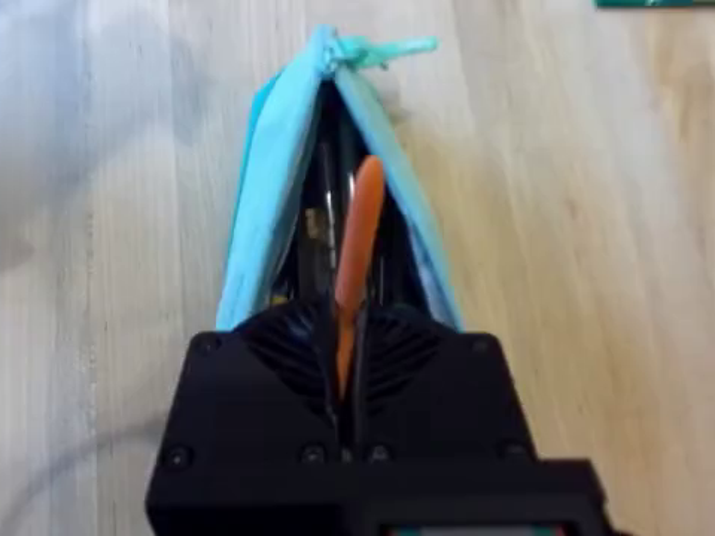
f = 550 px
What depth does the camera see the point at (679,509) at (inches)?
12.4 in.
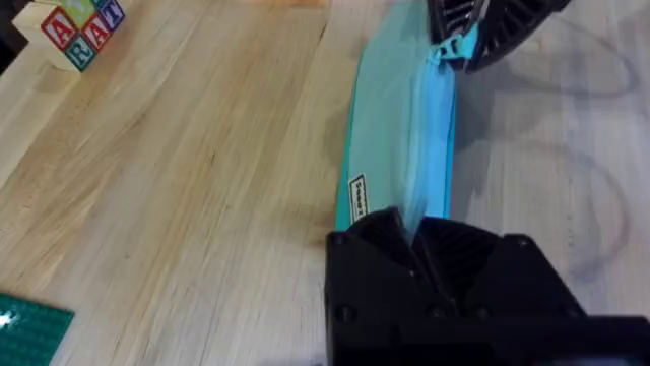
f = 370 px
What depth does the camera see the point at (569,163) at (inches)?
11.5 in.
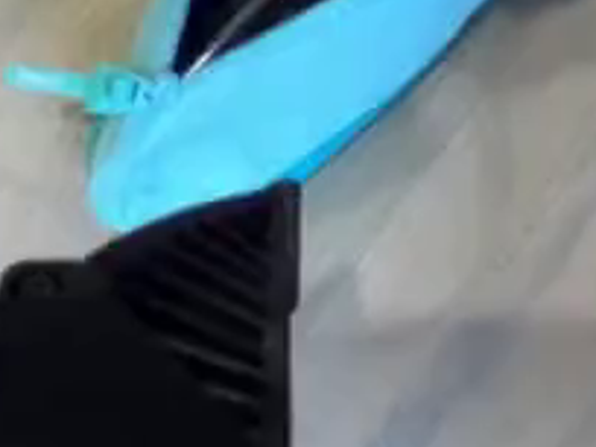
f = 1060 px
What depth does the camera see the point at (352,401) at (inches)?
17.1 in.
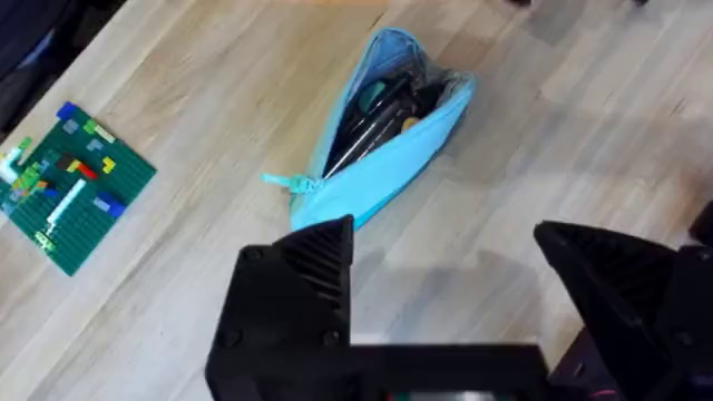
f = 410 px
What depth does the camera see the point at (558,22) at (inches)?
18.6 in.
